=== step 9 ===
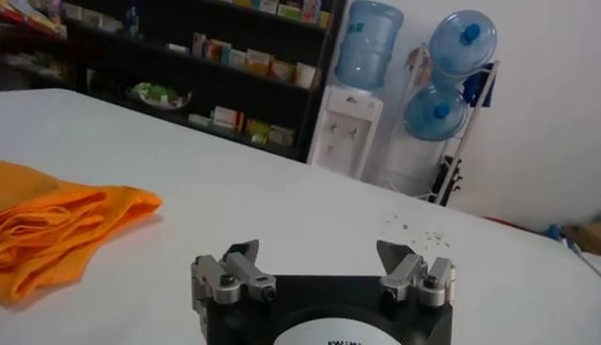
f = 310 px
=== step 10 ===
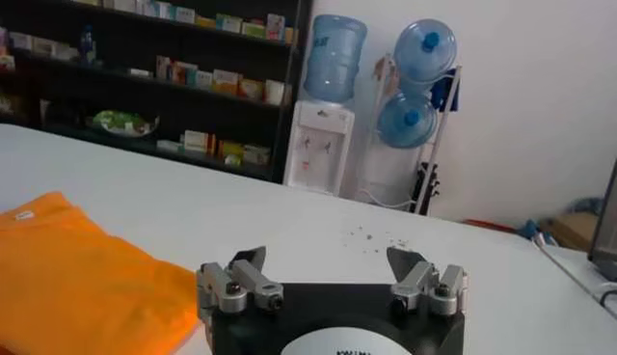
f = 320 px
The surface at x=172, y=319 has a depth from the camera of 0.3 metres.
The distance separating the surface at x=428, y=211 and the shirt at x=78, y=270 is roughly 2.0 metres.
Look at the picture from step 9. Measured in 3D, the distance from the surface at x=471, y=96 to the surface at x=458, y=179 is 0.5 metres.
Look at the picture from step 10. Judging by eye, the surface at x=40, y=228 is 0.4 metres from the camera.
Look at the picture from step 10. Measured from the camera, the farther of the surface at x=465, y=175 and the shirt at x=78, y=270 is the surface at x=465, y=175.
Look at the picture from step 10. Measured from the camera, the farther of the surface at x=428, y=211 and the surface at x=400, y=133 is the surface at x=428, y=211.
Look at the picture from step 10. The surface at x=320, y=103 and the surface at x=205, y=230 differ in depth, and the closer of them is the surface at x=205, y=230.
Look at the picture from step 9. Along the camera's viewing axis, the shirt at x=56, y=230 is 0.3 metres out.
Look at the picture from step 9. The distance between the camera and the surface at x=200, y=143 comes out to 0.6 metres.
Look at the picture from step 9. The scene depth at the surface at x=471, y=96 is 1.5 metres.
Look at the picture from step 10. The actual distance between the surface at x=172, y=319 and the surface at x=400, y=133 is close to 1.4 metres.
